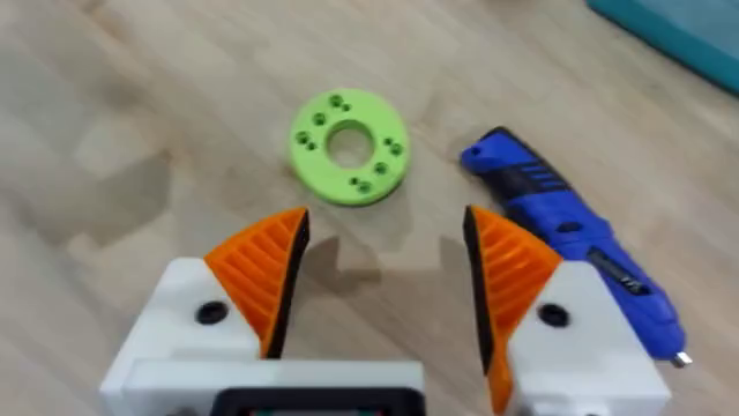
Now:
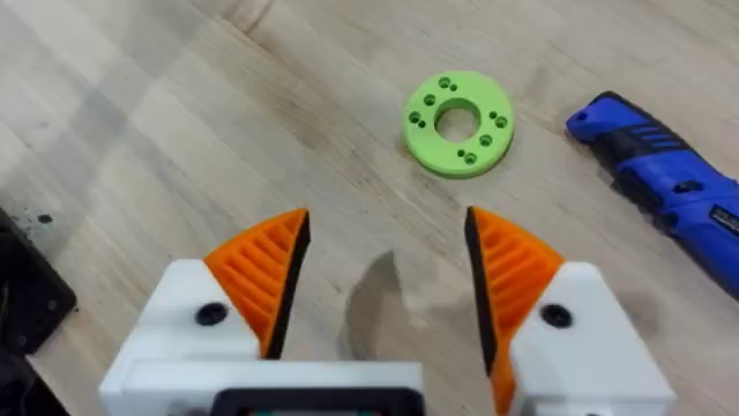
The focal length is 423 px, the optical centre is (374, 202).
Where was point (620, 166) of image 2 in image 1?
[510, 203]
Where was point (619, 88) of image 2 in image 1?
[509, 122]
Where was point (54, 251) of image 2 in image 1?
out of view
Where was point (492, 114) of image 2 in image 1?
[387, 141]
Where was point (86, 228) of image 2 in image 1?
out of view
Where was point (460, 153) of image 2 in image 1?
[353, 180]
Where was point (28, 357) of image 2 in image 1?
out of view
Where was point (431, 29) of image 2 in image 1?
[323, 37]
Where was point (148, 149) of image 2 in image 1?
out of view
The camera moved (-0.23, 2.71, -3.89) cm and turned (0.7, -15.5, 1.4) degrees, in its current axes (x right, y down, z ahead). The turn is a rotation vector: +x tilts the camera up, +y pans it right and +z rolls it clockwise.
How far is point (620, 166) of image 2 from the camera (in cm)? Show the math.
Match in image 1: (510, 203)
Lens distortion: small
Corrected for the turn = (510, 203) rotated by (-0.7, 15.5, -1.4) degrees = (652, 203)
Shift in y = 203 − 166 = 37 px
Pixels from centre = 203 − 202 = 1 px
Depth = (focal length × move down − pixels from centre × move ahead) / shift = (423 × 2.71 − 1 × (-3.89)) / 37 = (1146.33 − (-3.89)) / 37 = 1150.22 / 37 = 31.1 cm
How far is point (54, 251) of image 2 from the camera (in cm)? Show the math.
Match in image 1: out of view, so can't triangulate
Estimated depth ≈ 40.5 cm
